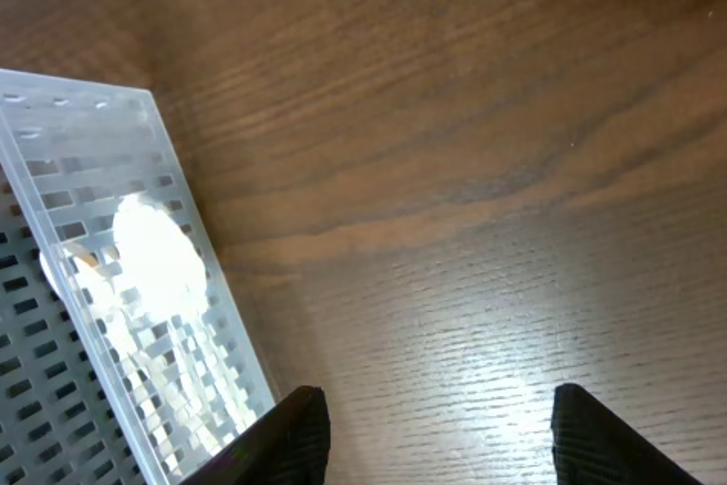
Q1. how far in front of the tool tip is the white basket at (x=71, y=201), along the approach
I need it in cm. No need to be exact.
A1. 12 cm

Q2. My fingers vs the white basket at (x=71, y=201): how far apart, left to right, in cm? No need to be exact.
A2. left by 15 cm

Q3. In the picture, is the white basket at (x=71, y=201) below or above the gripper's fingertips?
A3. above

